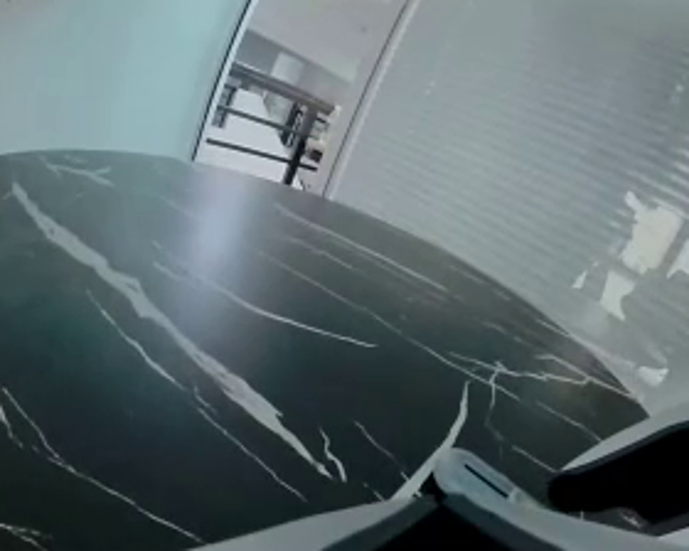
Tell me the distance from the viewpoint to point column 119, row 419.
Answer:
0.148 meters
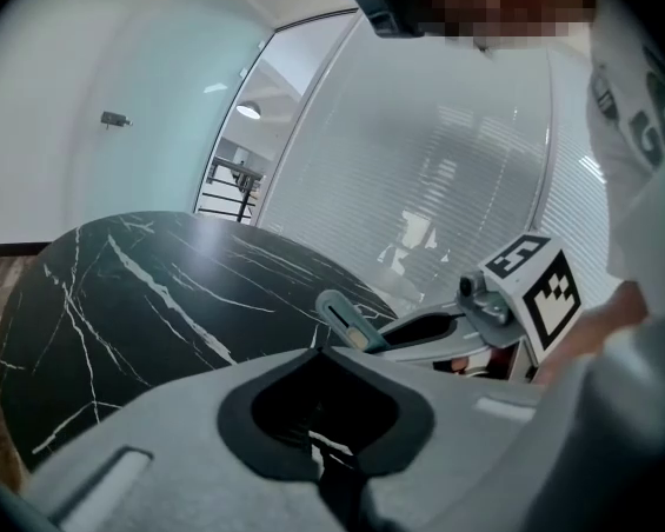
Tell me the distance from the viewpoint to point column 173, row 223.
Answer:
0.374 meters
